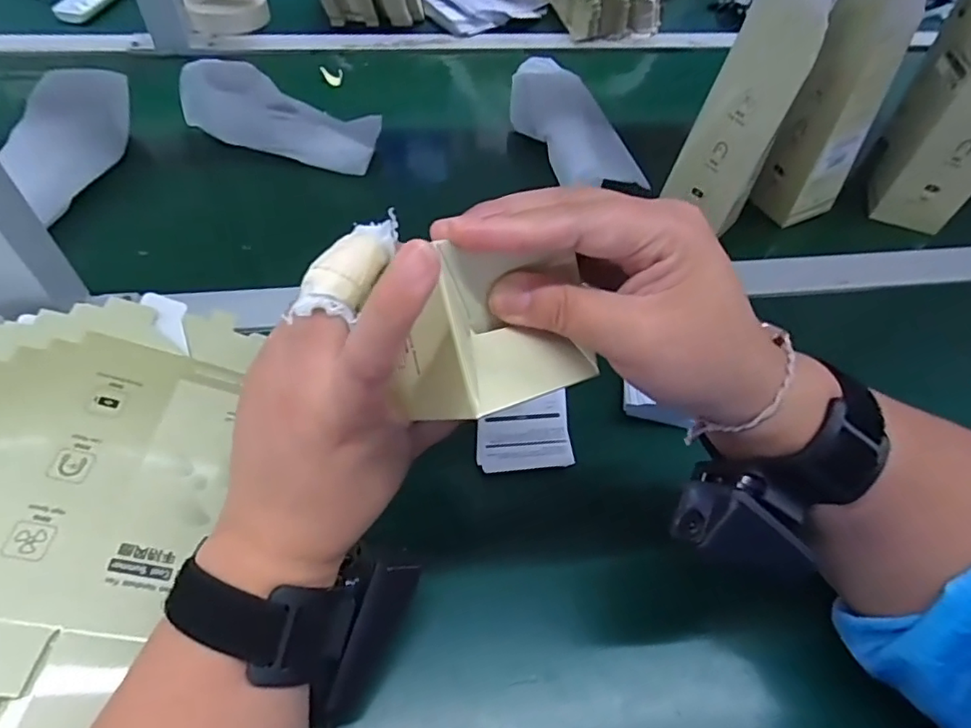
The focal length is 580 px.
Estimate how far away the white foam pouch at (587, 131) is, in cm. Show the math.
Endpoints: (517, 68), (648, 188)
Actual size ≈ 17.9 cm
Size in the image = sqrt((648 - 517)^2 + (188 - 68)^2) = 178 px
Distance from the camera = focal length * actual size / size in the image = 580 * 17.9 / 178 = 58.3 cm
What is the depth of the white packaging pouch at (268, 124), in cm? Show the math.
Endpoints: (179, 81), (375, 147)
Actual size ≈ 19.8 cm
Size in the image = sqrt((375 - 179)^2 + (147 - 81)^2) = 207 px
Distance from the camera = focal length * actual size / size in the image = 580 * 19.8 / 207 = 55.5 cm
